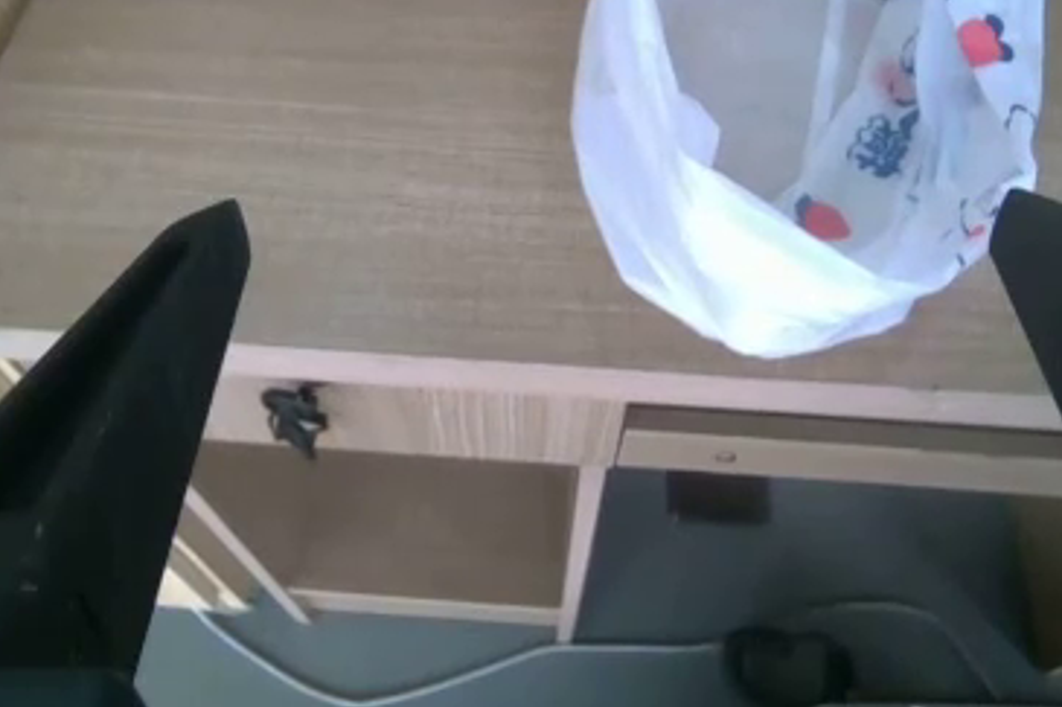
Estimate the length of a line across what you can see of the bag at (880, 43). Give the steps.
Actual span ≈ 20.5 cm
Endpoints: (580, 43), (1043, 43)
Span in the image = 1043 − 580 = 463 px
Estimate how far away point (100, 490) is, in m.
0.086
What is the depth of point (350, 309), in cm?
40.6
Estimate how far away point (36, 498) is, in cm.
8.5
